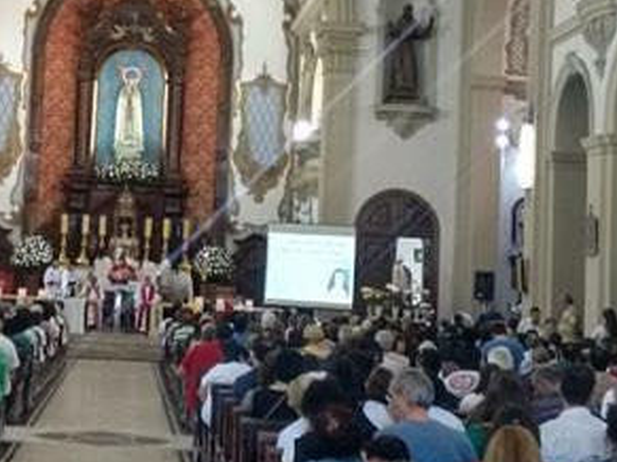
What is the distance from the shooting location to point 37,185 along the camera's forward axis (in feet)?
114

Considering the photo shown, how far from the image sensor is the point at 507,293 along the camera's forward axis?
25.1m

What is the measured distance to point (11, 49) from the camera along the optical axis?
33.7m

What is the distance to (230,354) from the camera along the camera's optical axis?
526 inches

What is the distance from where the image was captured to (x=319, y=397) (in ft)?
23.0

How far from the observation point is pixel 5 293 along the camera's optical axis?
101ft

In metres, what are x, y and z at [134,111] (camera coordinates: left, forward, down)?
(3.92, 35.35, -2.70)

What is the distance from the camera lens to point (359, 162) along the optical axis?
2573 cm

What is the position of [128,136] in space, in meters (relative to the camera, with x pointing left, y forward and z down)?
(4.06, 35.39, -2.13)

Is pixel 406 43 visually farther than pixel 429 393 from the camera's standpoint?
Yes

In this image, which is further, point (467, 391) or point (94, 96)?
point (94, 96)

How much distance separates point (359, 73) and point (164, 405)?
10.1m

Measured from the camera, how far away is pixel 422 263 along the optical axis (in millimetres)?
25220

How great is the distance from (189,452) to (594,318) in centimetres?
653

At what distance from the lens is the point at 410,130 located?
84.4ft

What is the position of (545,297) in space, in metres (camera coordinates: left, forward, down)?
(-2.92, 20.12, 0.82)

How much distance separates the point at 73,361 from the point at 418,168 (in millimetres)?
6652

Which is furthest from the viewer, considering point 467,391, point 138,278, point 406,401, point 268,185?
point 268,185

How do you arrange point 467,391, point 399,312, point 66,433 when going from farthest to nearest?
point 399,312 > point 66,433 > point 467,391

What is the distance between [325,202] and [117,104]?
36.3ft

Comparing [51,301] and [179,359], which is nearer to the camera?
[179,359]

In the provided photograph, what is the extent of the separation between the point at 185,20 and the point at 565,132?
16332 millimetres

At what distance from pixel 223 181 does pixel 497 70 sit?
1072cm
